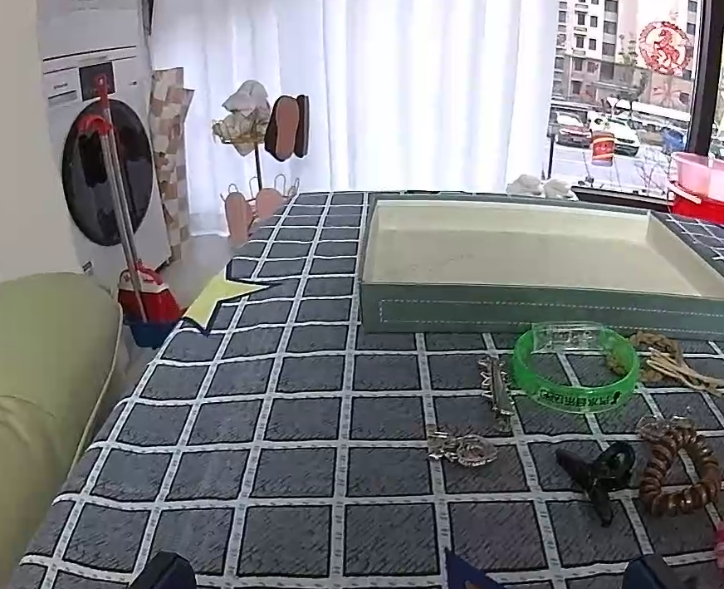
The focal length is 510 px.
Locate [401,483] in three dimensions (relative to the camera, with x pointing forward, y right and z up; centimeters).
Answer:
(21.2, 1.7, -8.2)

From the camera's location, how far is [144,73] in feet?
5.437

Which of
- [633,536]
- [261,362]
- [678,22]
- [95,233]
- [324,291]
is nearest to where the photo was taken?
[633,536]

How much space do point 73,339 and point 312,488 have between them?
448 millimetres

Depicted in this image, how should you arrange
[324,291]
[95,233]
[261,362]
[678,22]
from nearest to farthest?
1. [261,362]
2. [324,291]
3. [95,233]
4. [678,22]

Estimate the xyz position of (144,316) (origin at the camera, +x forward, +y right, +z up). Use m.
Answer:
(1.373, -0.618, -0.038)

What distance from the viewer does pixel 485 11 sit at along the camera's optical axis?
1672 mm

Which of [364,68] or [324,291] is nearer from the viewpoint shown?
[324,291]

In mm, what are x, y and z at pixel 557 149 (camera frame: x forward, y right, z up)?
(2027, 806, 654)

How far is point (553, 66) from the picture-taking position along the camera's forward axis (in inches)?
68.30

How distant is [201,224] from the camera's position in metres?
2.202

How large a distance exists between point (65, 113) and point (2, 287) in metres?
0.908

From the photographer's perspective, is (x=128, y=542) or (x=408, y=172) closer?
(x=128, y=542)

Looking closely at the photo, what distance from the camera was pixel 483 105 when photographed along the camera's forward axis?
1.844 m

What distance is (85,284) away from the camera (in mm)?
606

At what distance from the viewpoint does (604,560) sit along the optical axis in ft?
0.539

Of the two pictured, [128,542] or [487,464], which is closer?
[128,542]

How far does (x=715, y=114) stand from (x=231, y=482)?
243.7cm

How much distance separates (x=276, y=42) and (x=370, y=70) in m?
0.403

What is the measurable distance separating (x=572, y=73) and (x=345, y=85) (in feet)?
2.985

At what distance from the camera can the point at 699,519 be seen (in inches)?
6.93

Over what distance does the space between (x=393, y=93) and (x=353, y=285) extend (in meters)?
1.671

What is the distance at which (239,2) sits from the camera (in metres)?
1.811
